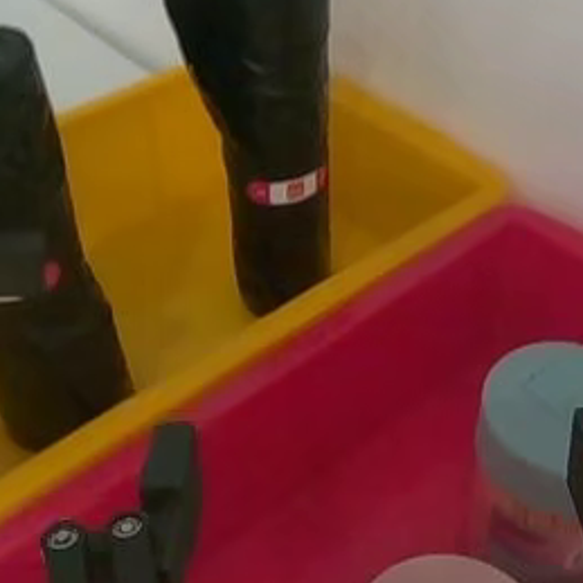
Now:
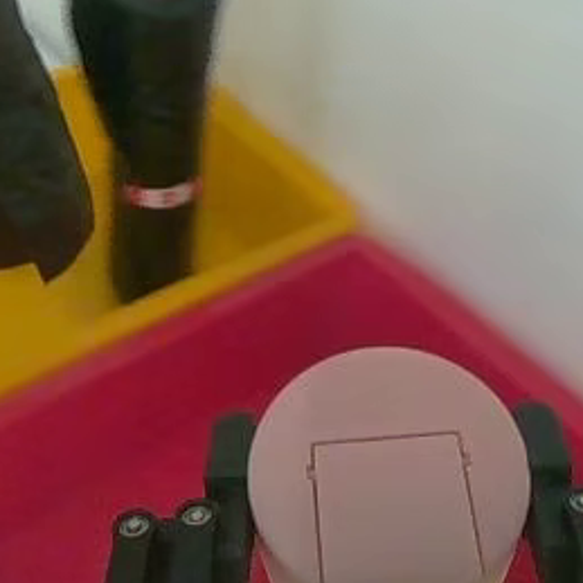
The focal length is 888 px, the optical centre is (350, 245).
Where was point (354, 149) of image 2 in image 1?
[495, 110]
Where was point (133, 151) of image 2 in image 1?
[251, 142]
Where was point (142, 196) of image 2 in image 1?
[266, 193]
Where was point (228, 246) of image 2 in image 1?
[362, 241]
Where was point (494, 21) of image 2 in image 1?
out of view
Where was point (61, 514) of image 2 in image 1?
[225, 557]
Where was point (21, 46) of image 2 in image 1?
moved
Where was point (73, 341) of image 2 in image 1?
[213, 360]
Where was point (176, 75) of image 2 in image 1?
[289, 46]
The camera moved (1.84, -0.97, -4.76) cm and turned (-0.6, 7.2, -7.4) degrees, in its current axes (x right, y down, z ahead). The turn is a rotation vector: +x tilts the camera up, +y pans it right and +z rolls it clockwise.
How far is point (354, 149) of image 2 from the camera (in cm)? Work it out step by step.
Same point in image 1: (495, 110)
Lens distortion: small
Without the rotation = (495, 110) rotated by (0.6, -7.2, 7.4) degrees = (399, 115)
Disparity in x = 399 - 354 = 45 px
Pixels from centre = 399 - 350 = 49 px
Depth = (focal length * move right - pixels from centre * move ahead) / disparity = (888 * 1.84 - 49 * (-4.76)) / 45 = (1633.92 - (-233.24)) / 45 = 1867.16 / 45 = 41.5 cm
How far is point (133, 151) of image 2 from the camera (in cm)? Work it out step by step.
Same point in image 1: (251, 142)
Lens distortion: small
Without the rotation = (251, 142) rotated by (0.6, -7.2, 7.4) degrees = (151, 111)
Disparity in y = 111 - 151 = -40 px
Pixels from centre = 111 - 245 = -134 px
Depth = (focal length * move down - pixels from centre * move ahead) / disparity = (888 * (-0.97) - (-134) * (-4.76)) / (-40) = (-861.36 - 637.84) / (-40) = -1499.2 / (-40) = 37.5 cm
